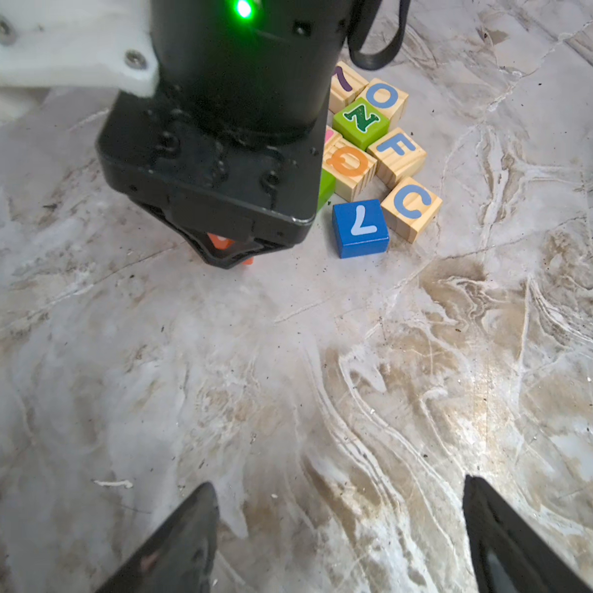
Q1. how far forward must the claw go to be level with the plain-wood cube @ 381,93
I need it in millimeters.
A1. 222 millimeters.

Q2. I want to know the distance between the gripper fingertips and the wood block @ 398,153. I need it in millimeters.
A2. 201 millimeters.

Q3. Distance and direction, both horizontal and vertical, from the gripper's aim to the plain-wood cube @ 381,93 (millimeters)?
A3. 28 millimeters to the right, then 109 millimeters up.

